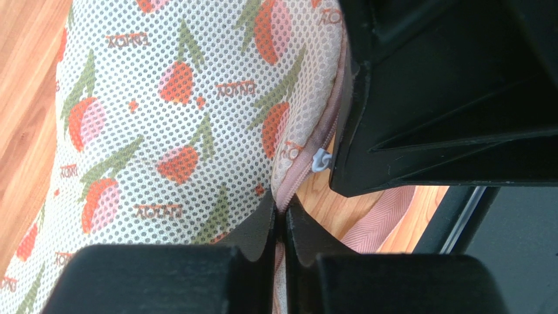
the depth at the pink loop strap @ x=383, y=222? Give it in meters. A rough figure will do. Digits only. 0.18
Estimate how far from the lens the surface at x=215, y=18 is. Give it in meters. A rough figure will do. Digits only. 0.15
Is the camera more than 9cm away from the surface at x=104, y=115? yes
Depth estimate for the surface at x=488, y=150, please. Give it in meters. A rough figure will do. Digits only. 0.08
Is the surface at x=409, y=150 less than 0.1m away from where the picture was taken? yes
